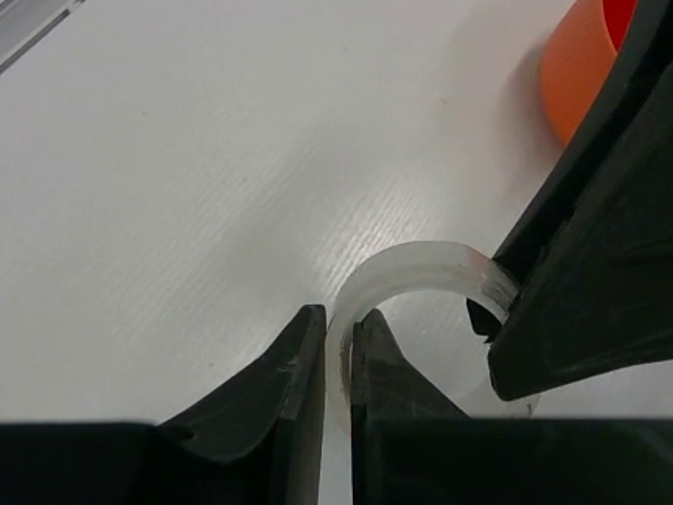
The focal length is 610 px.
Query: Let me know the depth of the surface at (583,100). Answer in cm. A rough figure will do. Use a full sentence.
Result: Seen from the camera, the surface at (583,100) lies at a depth of 36 cm.
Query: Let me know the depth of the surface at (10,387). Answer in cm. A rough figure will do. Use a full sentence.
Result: Seen from the camera, the surface at (10,387) lies at a depth of 30 cm.
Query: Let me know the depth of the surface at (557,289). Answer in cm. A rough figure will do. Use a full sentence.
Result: Seen from the camera, the surface at (557,289) lies at a depth of 11 cm.
